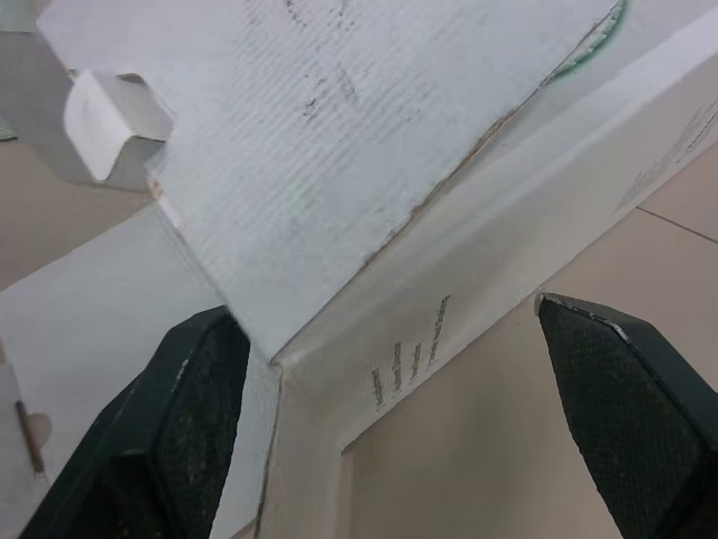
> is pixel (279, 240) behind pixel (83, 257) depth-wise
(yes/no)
No.
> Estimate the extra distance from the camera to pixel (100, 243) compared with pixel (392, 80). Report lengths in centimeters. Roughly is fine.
13 centimeters.
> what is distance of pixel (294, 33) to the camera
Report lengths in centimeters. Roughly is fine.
8 centimeters.
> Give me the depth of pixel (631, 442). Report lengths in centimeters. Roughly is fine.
7 centimeters.
